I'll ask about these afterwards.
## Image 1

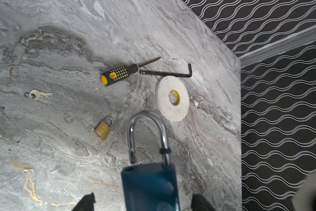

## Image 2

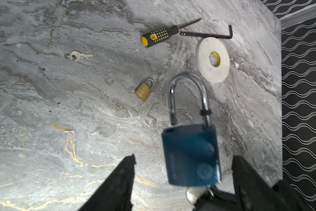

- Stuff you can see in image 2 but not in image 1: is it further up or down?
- Down
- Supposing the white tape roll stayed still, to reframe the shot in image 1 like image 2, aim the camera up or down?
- Down
